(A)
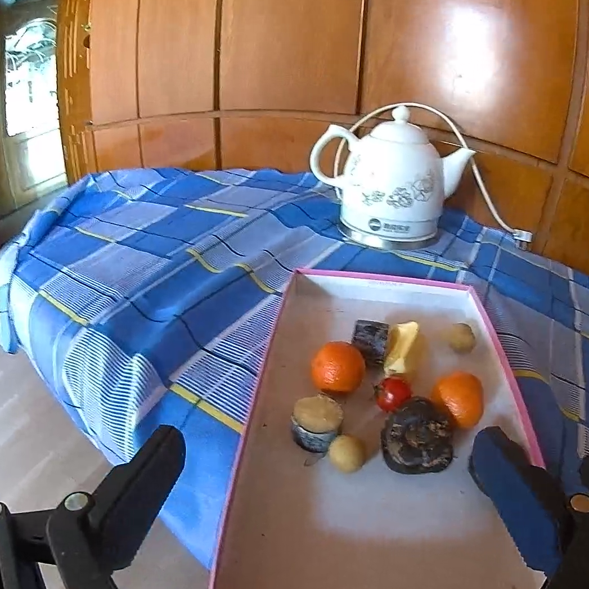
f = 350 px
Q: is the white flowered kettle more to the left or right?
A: right
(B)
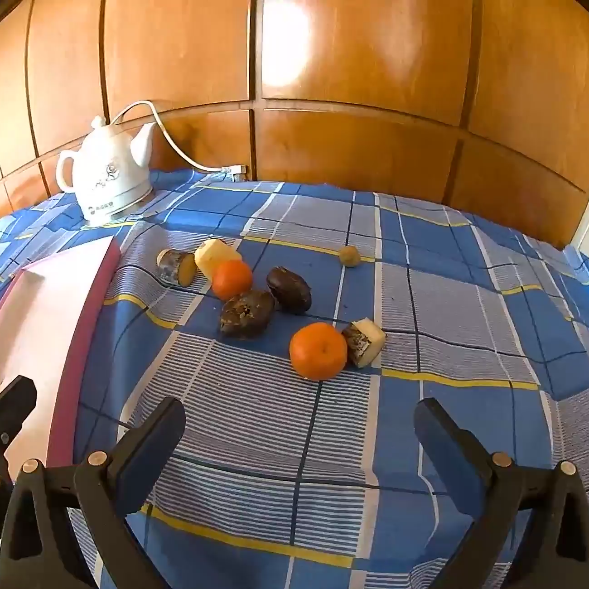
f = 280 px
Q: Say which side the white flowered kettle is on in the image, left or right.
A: left
